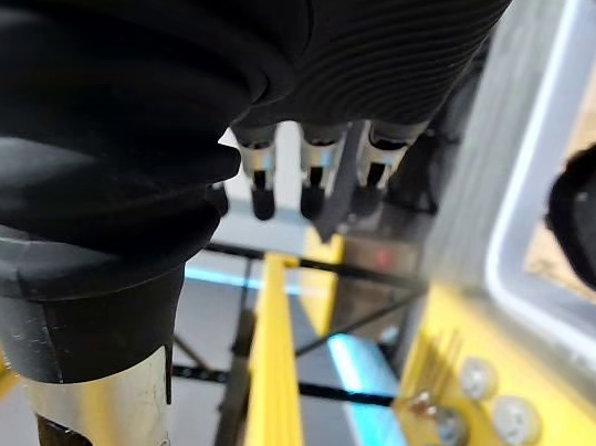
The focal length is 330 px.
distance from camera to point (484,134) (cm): 126.9
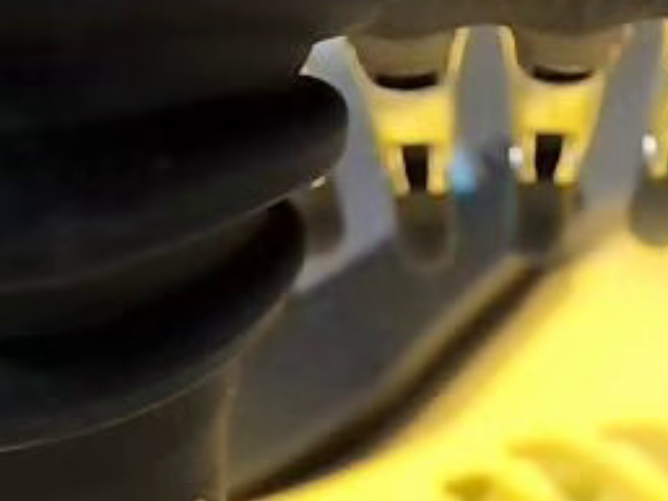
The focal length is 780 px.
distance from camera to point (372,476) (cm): 21.9
